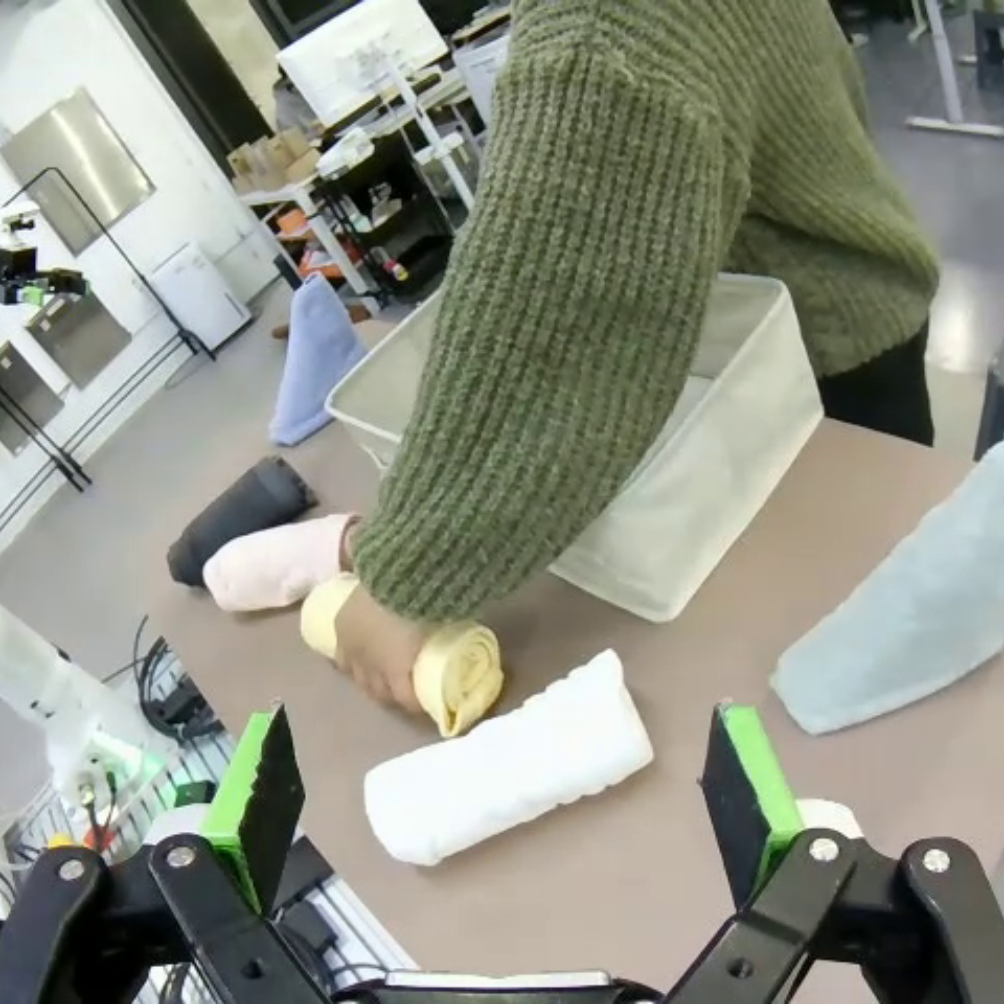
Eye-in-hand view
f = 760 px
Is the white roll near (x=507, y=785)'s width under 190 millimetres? Yes.
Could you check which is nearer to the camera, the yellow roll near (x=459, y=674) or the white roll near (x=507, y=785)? The white roll.
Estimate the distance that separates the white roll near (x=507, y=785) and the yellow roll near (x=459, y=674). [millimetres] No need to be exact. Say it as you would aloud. One hundred thirteen millimetres.
